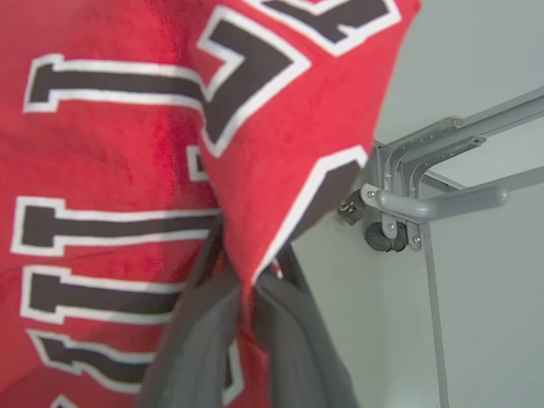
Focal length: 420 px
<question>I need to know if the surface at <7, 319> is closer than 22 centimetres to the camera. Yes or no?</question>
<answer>yes</answer>
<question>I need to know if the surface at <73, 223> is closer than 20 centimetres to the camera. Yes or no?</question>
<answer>yes</answer>
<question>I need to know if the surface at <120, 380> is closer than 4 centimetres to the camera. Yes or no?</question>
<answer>no</answer>
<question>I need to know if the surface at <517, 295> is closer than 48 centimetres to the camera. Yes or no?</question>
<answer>no</answer>
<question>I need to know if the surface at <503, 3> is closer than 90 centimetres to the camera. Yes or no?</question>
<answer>yes</answer>
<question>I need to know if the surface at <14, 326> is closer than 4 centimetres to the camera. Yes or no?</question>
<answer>no</answer>
